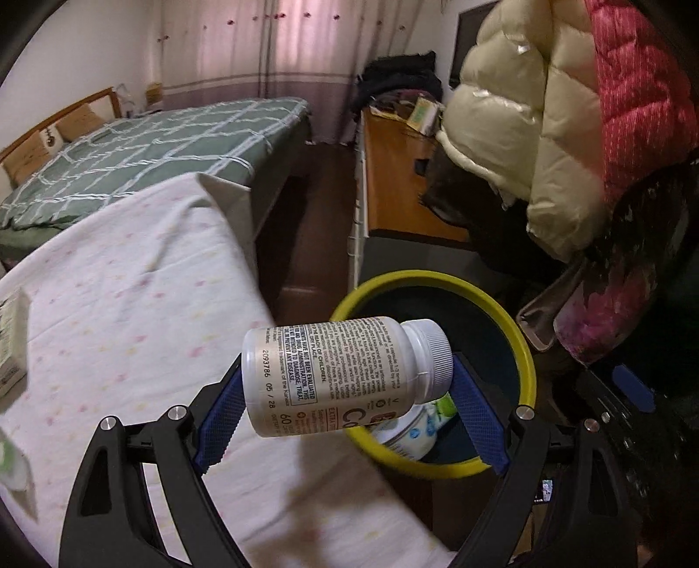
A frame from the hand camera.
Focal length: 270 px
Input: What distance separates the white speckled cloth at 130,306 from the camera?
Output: approx. 7.3 in
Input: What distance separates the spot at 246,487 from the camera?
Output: approx. 4.7 in
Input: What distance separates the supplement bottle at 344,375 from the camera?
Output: approx. 3.6 in
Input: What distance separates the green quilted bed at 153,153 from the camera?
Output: approx. 35.3 in
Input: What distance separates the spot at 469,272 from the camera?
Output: approx. 26.4 in
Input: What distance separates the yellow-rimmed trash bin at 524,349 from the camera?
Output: approx. 10.3 in
